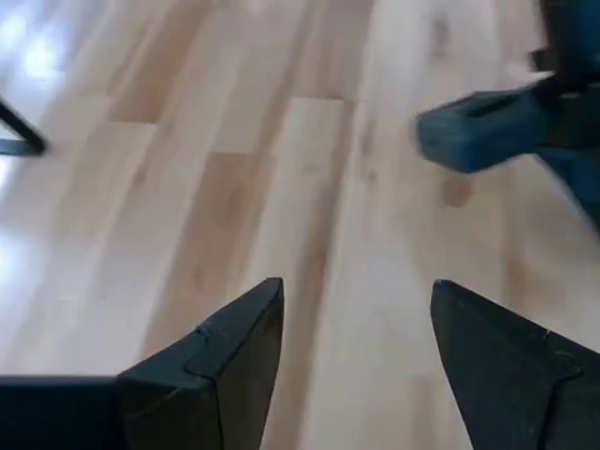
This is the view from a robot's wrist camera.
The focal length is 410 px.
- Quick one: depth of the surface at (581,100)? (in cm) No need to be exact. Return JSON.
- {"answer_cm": 16}
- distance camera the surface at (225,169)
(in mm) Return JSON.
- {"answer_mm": 253}
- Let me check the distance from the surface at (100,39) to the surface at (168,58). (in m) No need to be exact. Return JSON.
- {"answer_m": 0.07}
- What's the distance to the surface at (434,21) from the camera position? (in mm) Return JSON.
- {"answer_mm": 288}
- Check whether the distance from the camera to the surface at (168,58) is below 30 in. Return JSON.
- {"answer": true}
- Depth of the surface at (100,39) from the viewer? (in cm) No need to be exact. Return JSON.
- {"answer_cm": 33}
